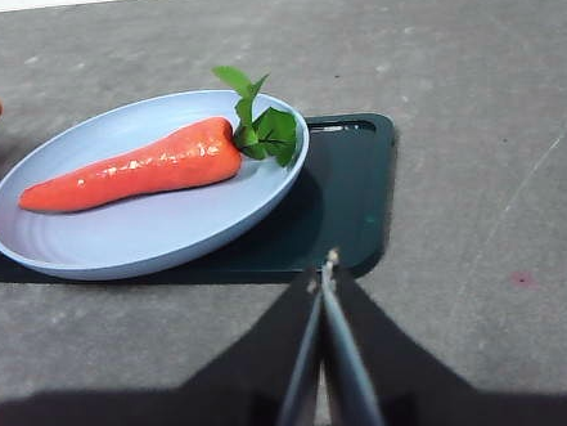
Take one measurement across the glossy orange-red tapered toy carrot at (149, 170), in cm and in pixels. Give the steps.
True span: about 13.4 cm
Endpoints: (31, 210), (233, 143)
Span in pixels = sqrt((233 - 31)^2 + (210 - 143)^2) = 213 px
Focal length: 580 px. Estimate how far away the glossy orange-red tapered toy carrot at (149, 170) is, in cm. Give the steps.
Distance = focal length * true span / span in pixels = 580 * 13.4 / 213 = 36.5 cm
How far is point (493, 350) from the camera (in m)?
0.255
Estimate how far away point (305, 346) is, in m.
0.095
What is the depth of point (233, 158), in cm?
36.7
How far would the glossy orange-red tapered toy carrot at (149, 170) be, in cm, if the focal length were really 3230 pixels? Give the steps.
Distance = focal length * true span / span in pixels = 3230 * 13.4 / 213 = 203.2 cm
